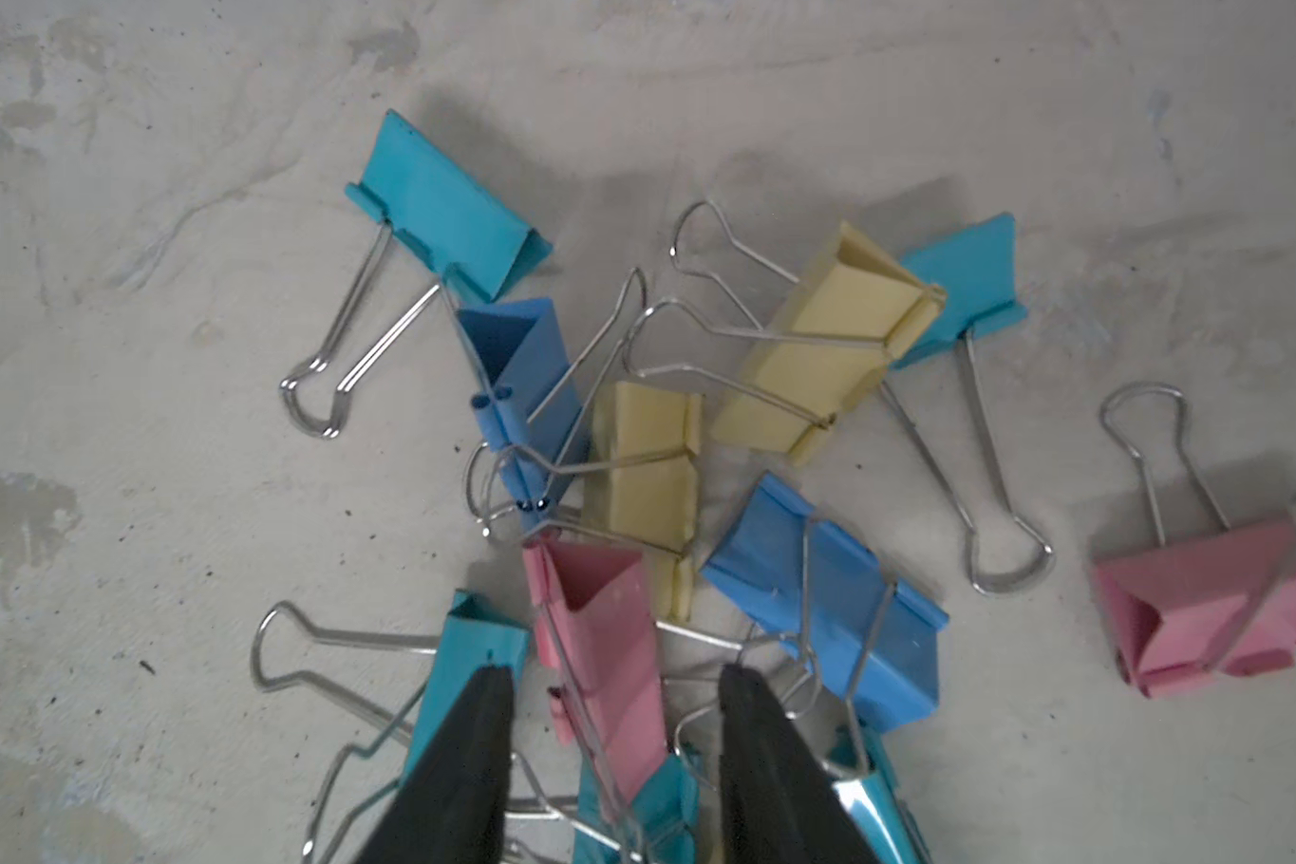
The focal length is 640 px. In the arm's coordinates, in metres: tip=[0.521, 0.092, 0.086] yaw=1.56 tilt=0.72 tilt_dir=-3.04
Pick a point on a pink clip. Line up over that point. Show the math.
Pink clip: at (598, 640)
Going straight down, the gripper lands at: (636, 663)
Error right in the picture: about -0.007 m
Error up in the picture: about 0.005 m
Picture right, in the arm's axes = (cos(yaw), sin(yaw)) = (cos(1.56), sin(1.56)) = (0.011, 1.000)
Picture up, in the arm's axes = (-sin(yaw), cos(yaw)) = (-1.000, 0.011)
Move = error right * picture right + error up * picture up = -0.007 * (0.011, 1.000) + 0.005 * (-1.000, 0.011) = (-0.005, -0.007) m
Target = tip + move = (0.521, 0.092) + (-0.005, -0.007) = (0.516, 0.085) m
Length of the move = sqrt((-0.005)^2 + (-0.007)^2) = 0.009 m
Lined up before moving (within 0.02 m)? 0.009 < 0.02, so yes
